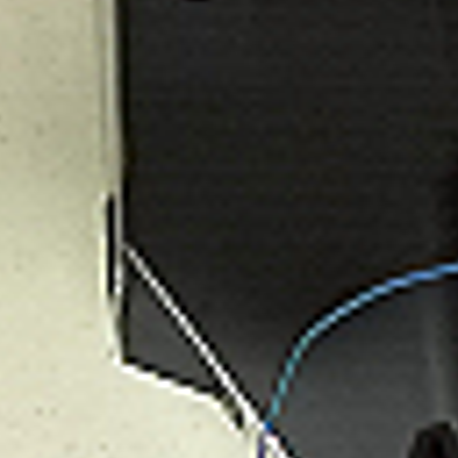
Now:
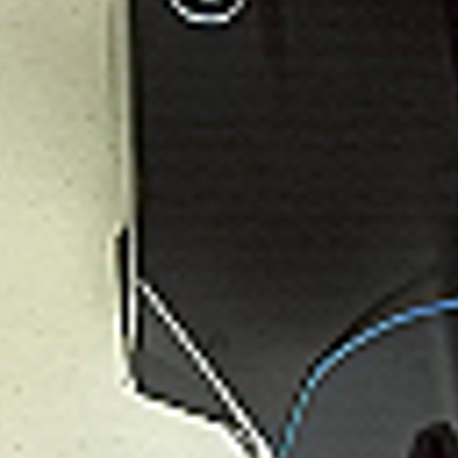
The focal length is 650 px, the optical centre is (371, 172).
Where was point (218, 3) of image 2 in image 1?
out of view
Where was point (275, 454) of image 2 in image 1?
[261, 418]
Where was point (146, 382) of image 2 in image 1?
[135, 352]
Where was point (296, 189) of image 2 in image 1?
[285, 160]
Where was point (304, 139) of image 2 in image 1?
[293, 110]
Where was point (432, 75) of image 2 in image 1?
[424, 46]
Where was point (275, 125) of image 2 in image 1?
[264, 95]
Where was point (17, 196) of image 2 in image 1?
[2, 166]
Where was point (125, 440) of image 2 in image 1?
[113, 410]
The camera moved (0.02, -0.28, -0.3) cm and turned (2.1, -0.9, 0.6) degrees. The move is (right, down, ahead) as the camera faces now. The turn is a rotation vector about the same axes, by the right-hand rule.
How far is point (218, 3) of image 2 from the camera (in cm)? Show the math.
Same point in image 1: out of view, so can't triangulate
Estimated depth ≈ 43.2 cm
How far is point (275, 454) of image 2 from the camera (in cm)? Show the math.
Same point in image 1: (261, 418)
Lens distortion: small
Without the rotation = (261, 418) rotated by (-2.1, 0.9, -0.6) degrees = (273, 446)
Disparity in y = 446 - 454 = -8 px, too small to triangulate
Estimated depth ≈ 37.3 cm
